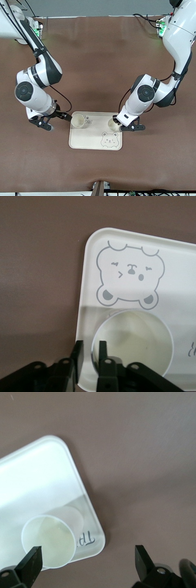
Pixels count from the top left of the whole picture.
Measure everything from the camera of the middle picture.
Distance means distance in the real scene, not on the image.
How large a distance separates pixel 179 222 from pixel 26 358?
296 mm

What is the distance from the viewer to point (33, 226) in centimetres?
20.5

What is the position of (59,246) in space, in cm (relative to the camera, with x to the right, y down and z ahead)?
(-5.1, -6.3, 21.1)

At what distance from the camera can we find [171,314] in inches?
9.36

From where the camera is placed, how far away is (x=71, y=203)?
0.698 ft

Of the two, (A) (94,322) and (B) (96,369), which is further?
(A) (94,322)

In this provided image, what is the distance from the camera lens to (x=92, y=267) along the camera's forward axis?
0.707ft

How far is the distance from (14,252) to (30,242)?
0.079 ft

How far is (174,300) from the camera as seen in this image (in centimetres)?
23.8

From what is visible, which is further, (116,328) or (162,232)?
(162,232)

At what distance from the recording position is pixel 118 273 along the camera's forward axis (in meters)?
0.22

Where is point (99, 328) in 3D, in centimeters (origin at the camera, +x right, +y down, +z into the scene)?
(0.1, 3.4, 15.8)

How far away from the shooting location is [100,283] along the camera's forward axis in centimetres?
21.8

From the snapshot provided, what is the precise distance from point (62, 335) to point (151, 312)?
0.12 meters

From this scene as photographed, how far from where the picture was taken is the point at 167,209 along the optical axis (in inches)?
9.31

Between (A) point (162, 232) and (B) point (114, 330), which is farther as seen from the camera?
(A) point (162, 232)

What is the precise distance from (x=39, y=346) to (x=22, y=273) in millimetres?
98

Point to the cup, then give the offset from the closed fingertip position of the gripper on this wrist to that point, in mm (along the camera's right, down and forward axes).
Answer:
[132,343], offset (53, 2, 46)
